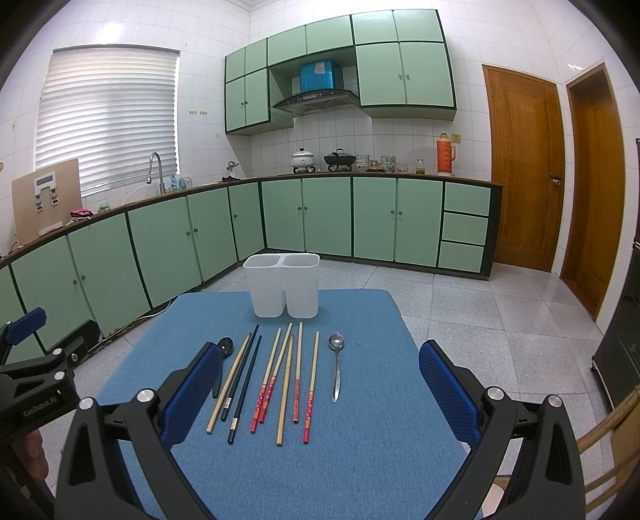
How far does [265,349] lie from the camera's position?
16.71 inches

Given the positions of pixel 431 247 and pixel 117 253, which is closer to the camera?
pixel 117 253

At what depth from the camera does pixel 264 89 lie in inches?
75.14

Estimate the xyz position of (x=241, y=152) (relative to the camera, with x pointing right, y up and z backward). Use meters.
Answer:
(-0.948, 1.445, -2.595)

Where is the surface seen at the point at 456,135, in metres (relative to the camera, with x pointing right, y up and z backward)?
(1.271, 1.274, -1.764)

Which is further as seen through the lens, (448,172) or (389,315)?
(448,172)

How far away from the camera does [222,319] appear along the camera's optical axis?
20.16 inches

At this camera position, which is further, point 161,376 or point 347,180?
point 347,180

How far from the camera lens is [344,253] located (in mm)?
2153

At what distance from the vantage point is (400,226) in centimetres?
183.9

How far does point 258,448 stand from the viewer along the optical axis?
23.9cm

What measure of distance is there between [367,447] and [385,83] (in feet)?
7.14

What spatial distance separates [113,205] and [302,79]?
2.05 metres

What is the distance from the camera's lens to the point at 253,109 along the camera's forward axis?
2045 millimetres

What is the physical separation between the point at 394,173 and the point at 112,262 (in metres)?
2.04

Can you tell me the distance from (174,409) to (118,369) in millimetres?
465

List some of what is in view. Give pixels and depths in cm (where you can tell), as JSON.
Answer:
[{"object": "silver spoon", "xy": [336, 366], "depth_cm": 37.7}, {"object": "white two-compartment holder", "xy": [283, 289], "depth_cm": 50.0}, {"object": "black spoon", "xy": [225, 346], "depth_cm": 40.8}, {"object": "blue table mat", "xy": [360, 440], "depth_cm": 24.8}, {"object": "wooden chair", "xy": [608, 432]}]

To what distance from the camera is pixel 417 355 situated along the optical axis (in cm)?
38.4
